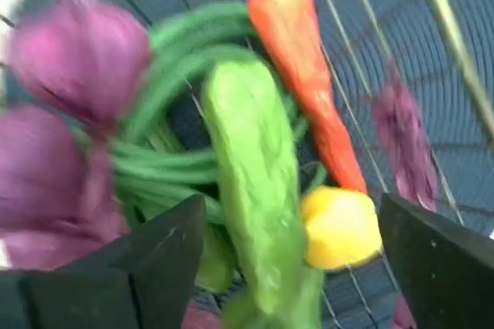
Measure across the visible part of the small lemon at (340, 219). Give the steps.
Real size ≈ 4.3 cm
Edge pixels: (338, 187), (345, 266)
Apparent size = √((345 − 338)² + (266 − 187)²) = 79 px
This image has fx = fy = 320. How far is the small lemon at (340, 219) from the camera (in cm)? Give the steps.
Depth = focal length × real size / apparent size = 320 × 4.3 / 79 = 17.4 cm
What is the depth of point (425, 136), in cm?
22.4
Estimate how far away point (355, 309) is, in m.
0.235
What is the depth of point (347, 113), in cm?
22.3
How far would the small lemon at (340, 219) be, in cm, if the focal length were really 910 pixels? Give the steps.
Depth = focal length × real size / apparent size = 910 × 4.3 / 79 = 49.5 cm
